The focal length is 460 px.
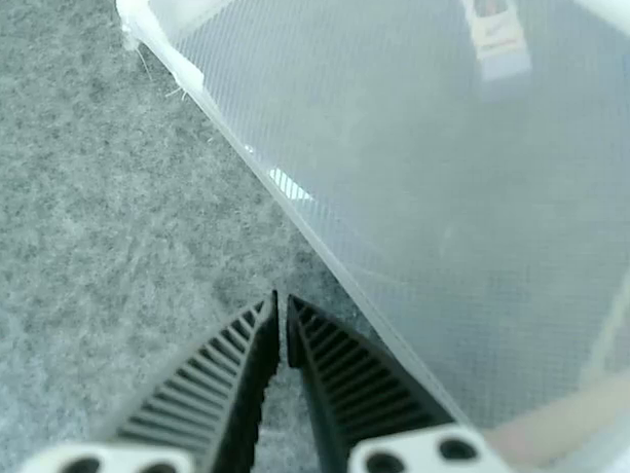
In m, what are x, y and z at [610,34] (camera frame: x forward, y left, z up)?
(0.154, -0.099, 0.067)

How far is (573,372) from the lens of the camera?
0.429 ft

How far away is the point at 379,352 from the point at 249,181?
0.269 feet

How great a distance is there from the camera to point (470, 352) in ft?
0.447

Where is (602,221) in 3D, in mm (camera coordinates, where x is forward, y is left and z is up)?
(139, -87, 4)

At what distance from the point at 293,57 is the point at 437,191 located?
0.073 meters

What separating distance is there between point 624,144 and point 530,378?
0.258 feet

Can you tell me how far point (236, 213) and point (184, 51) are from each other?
7.0 centimetres

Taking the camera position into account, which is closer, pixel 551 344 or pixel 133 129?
pixel 551 344

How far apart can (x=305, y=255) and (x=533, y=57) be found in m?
0.102

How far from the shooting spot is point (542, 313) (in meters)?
0.135

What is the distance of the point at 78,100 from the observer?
0.186 m

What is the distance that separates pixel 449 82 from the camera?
0.158 meters

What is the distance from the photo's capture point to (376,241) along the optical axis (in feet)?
0.487

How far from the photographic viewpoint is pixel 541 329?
134 mm

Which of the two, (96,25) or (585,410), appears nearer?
(585,410)

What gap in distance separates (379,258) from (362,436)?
0.238ft

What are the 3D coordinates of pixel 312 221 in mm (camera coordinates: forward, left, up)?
(154, 1, 5)

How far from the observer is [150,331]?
155 millimetres

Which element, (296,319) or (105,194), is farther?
(105,194)

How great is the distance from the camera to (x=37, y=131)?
0.609 feet
